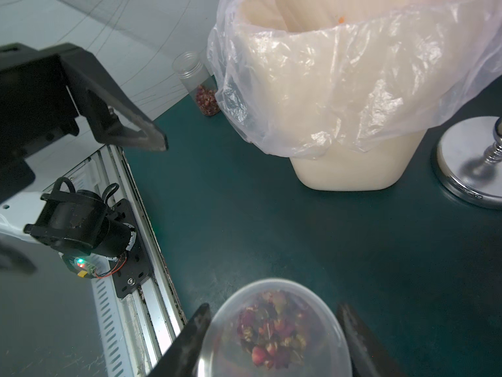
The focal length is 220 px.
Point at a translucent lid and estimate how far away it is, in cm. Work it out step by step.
Pixel: (275, 343)
Endpoints: (205, 335), (343, 335)
Size in pixels = 343 - 205 = 138 px
Actual size ≈ 5.1 cm
Depth = focal length × actual size / size in pixels = 220 × 5.1 / 138 = 8.1 cm
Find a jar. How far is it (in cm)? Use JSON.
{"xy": [197, 79], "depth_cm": 50.6}
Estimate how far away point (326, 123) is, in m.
0.20
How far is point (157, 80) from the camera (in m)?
0.60
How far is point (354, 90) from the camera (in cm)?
17.2
